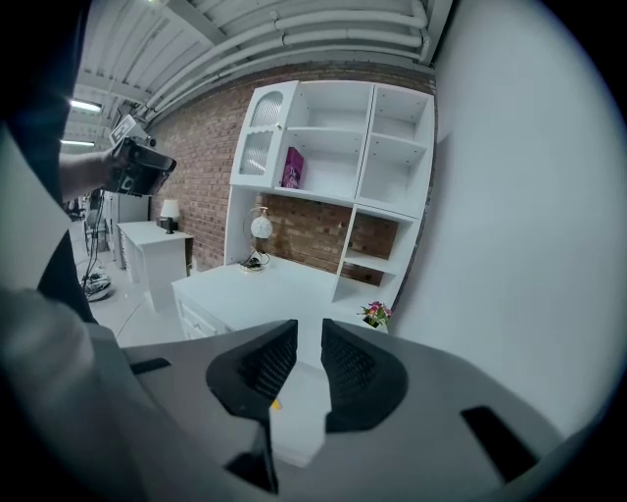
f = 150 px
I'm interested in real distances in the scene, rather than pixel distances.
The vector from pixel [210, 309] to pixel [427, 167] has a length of 108.3 centimeters.
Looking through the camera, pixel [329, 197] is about 65.8 centimeters away.
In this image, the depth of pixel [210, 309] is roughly 48.8 centimeters.
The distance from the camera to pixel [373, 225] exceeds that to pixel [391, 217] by 27.4 centimeters.
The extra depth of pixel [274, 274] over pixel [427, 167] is 44.9 centimeters.
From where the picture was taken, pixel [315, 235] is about 102.8 centimeters away.
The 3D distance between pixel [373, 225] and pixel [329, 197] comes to 40.8 centimeters.
